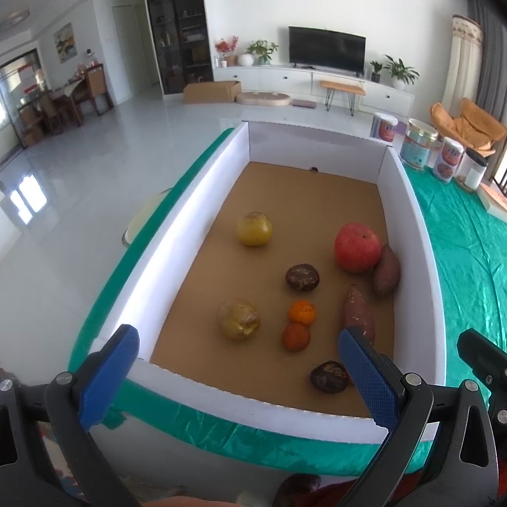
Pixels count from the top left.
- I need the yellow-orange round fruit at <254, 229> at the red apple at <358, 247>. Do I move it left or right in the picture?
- right
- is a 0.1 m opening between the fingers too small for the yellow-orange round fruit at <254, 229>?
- no
